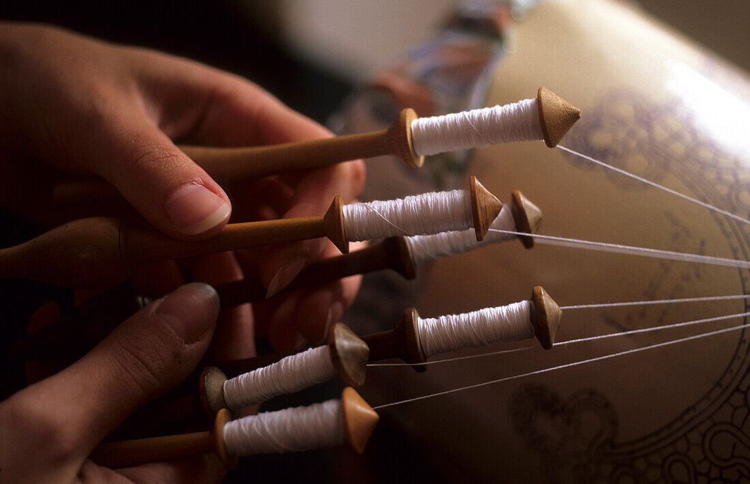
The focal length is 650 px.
the wooden lace bobbin seen at (323, 151) len (cm): 14.5
the wooden bobbin tip seen at (357, 420) len (cm): 1.4
the wooden lace bobbin seen at (323, 151) depth (cm): 17.5
sensor-to-wooden bobbin tip seen at (357, 420) distance (cm): 13.7
